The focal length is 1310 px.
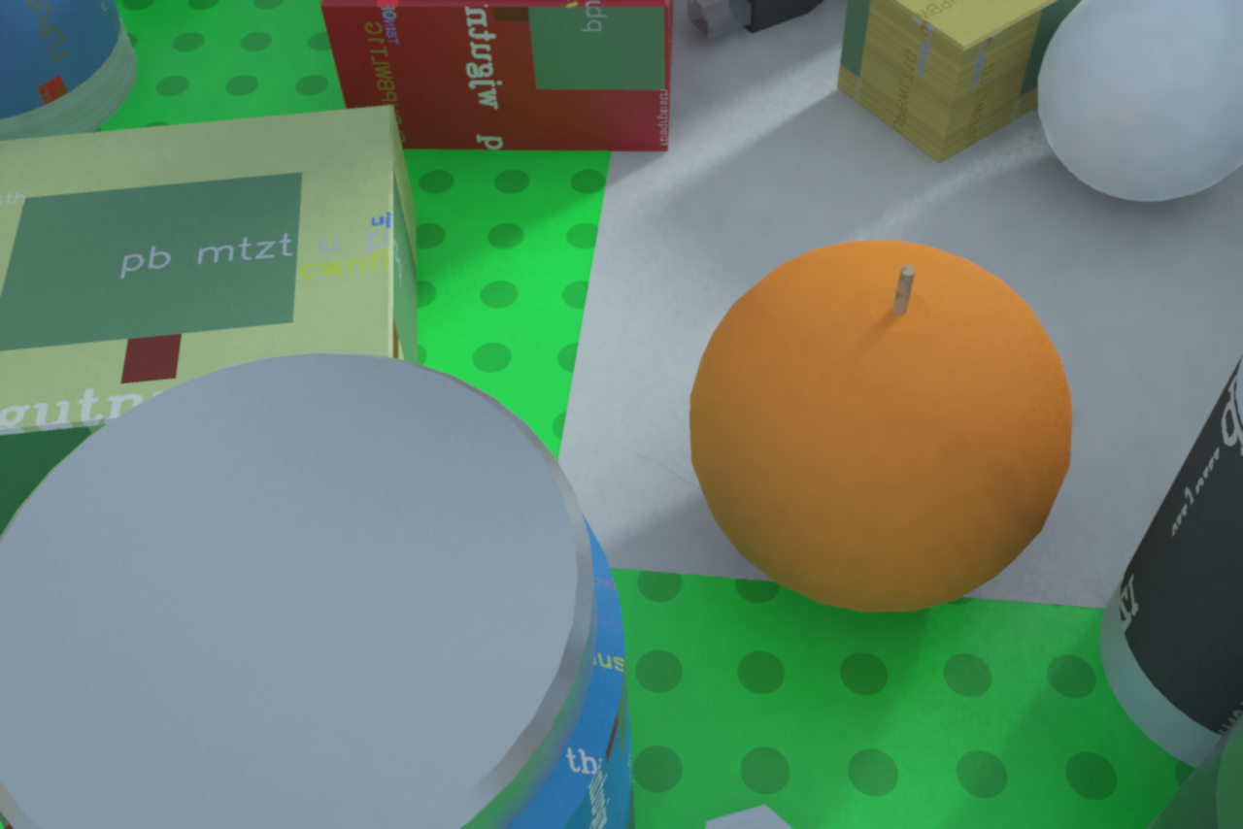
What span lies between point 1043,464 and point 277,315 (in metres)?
0.158

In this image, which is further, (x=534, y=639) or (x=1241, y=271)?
(x=1241, y=271)

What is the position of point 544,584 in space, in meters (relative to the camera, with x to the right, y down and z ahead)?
(-0.010, 0.022, 0.168)

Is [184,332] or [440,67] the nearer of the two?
[184,332]

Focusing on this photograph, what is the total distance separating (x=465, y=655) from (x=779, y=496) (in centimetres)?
8.6

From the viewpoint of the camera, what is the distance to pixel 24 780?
15.4 centimetres

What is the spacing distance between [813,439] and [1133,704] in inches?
3.46

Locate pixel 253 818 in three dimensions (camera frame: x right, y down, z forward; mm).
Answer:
(-42, 47, 150)

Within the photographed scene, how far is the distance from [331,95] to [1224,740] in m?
0.289

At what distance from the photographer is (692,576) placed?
0.278 meters

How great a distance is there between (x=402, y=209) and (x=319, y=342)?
57mm

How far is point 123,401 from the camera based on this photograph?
0.264 metres

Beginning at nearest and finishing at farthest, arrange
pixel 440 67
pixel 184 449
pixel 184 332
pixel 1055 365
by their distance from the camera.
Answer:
1. pixel 184 449
2. pixel 1055 365
3. pixel 184 332
4. pixel 440 67

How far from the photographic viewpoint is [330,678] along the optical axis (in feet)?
0.527

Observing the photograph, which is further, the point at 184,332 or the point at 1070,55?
the point at 1070,55

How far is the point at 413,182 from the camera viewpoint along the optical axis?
13.99 inches

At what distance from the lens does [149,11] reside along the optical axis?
1.332 ft

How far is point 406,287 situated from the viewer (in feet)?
1.008

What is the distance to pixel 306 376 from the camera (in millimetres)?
190

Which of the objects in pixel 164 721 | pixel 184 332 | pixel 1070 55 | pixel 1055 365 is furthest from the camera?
pixel 1070 55

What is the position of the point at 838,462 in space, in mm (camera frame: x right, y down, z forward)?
(37, 8, 225)

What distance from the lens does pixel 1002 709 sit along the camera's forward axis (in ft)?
0.846
